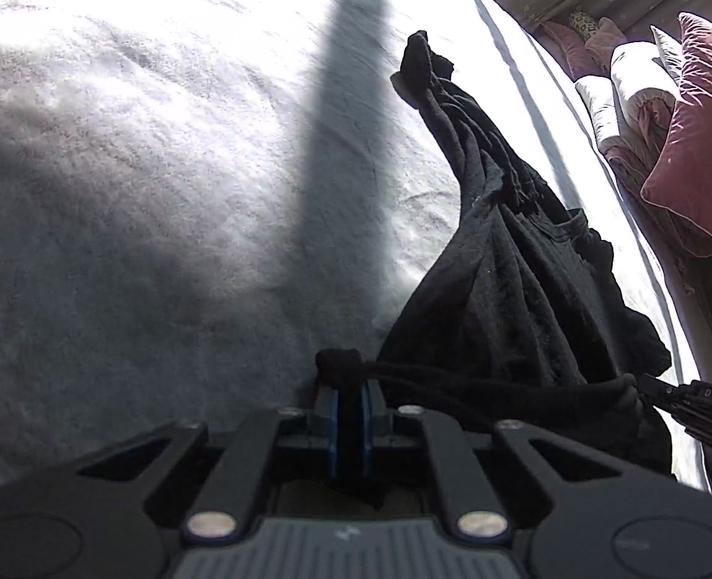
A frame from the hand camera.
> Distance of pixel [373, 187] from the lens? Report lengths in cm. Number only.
24.9
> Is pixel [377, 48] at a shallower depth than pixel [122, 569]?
Nope.
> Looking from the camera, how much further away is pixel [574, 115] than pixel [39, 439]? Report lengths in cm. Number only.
87.4
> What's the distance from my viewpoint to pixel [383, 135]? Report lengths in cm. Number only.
28.8
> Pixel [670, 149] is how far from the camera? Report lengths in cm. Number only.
83.9
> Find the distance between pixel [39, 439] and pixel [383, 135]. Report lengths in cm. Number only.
25.7
